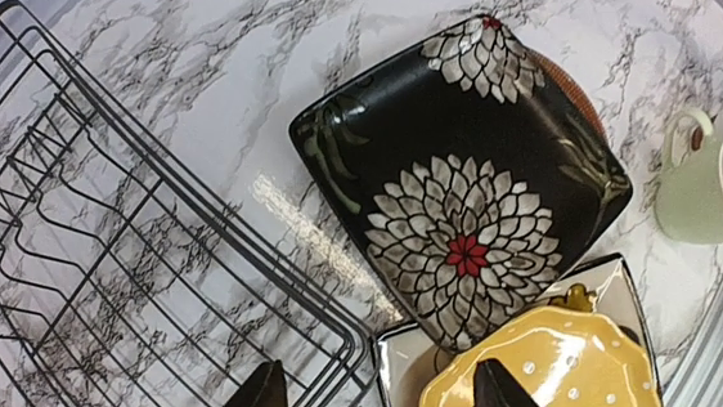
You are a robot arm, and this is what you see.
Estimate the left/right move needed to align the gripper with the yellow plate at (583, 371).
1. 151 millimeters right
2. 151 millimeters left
1. 151 millimeters right
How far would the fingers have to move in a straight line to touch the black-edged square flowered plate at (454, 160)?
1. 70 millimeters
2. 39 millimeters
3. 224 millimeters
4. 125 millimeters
3. 224 millimeters
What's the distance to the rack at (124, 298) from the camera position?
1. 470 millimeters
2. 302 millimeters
2. 302 millimeters
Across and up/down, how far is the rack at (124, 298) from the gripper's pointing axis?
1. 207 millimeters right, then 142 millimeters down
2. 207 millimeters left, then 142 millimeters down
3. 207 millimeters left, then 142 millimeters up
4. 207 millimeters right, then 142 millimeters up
2. 207 millimeters left, then 142 millimeters down
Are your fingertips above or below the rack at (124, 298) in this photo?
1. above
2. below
2. below
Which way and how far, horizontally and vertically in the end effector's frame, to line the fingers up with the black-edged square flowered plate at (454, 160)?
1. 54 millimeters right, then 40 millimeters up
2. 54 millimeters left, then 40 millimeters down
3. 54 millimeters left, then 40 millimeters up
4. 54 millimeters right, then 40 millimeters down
4. 54 millimeters right, then 40 millimeters down
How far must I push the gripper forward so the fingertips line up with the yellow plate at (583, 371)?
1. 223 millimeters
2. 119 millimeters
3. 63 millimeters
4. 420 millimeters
2. 119 millimeters
